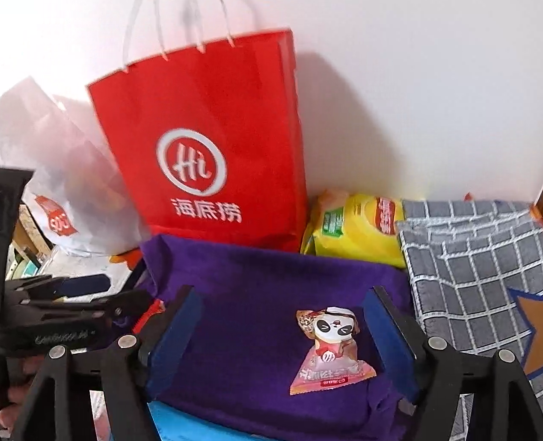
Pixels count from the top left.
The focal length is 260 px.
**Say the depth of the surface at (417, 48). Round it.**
23 cm from the camera.

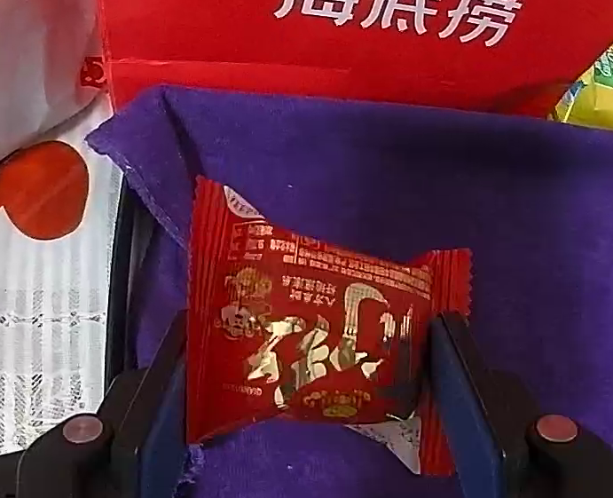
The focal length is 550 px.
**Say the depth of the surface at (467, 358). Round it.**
9 cm from the camera.

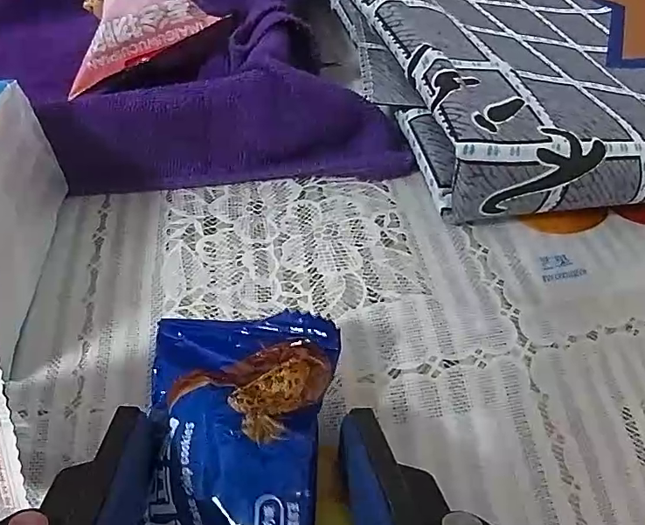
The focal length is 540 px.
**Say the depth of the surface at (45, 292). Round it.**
16 cm from the camera.

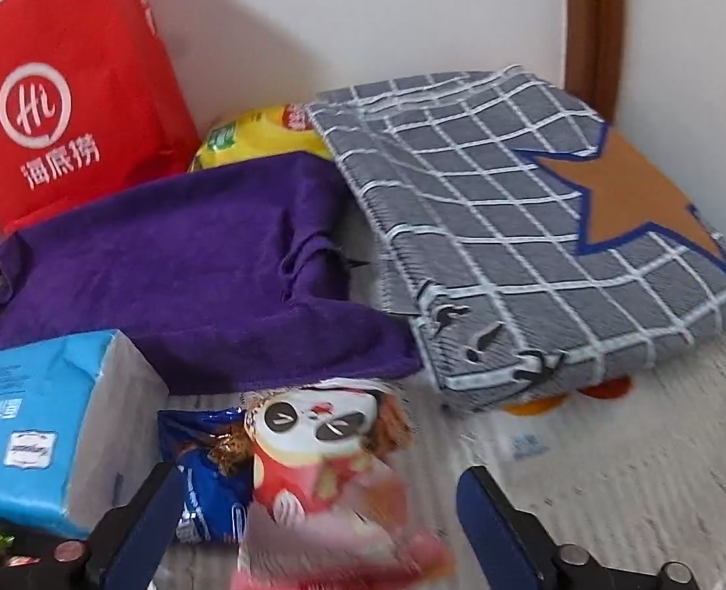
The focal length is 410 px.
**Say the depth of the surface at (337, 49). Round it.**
39 cm from the camera.

